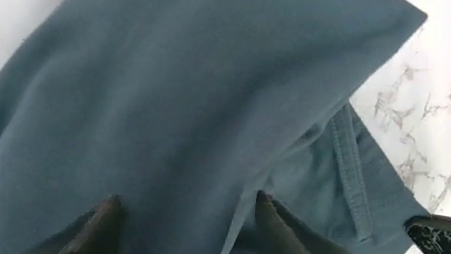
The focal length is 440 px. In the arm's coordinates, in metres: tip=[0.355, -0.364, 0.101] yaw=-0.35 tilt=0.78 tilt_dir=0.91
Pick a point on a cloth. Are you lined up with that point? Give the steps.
Cloth: pixel (186, 86)
Spot straight below the gripper: (186, 204)
Gap right in the image ≈ 0.004 m
Gap up in the image ≈ 0.040 m
Image right, in the arm's axes = (cos(yaw), sin(yaw)) = (cos(-0.35), sin(-0.35)) = (0.939, -0.343)
Image up, in the arm's axes = (-sin(yaw), cos(yaw)) = (0.343, 0.939)
Move = gap right × image right + gap up × image up = 0.004 × (0.939, -0.343) + 0.040 × (0.343, 0.939) = (0.017, 0.036) m
Target = tip + move = (0.355, -0.364) + (0.017, 0.036) = (0.372, -0.328) m
Distance to move = √(0.017² + 0.036²) = 0.040 m
Lined up (within 0.02 m)? 0.040 ≥ 0.02, so no
